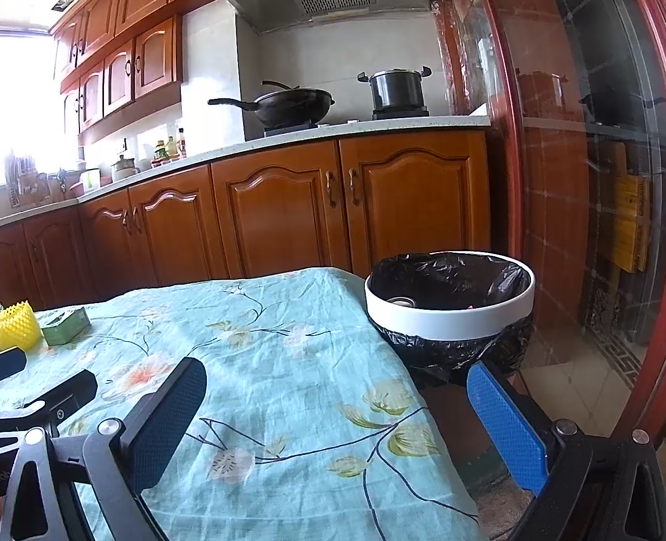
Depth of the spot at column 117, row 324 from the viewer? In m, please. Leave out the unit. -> 0.396
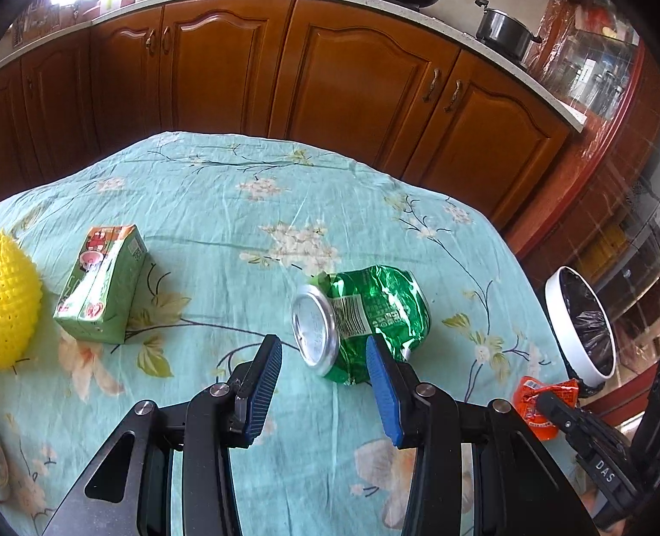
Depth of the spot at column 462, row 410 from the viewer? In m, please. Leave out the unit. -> 0.070
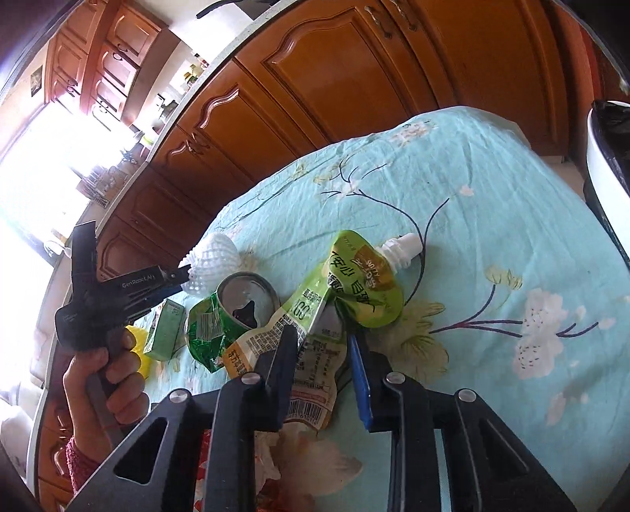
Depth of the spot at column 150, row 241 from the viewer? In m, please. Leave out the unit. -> 1.097
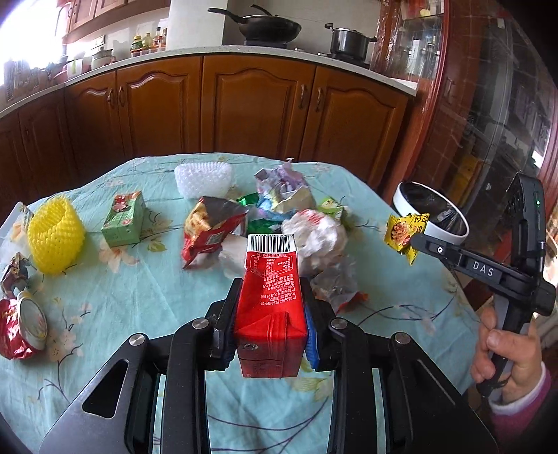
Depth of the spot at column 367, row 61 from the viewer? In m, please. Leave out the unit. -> 0.779
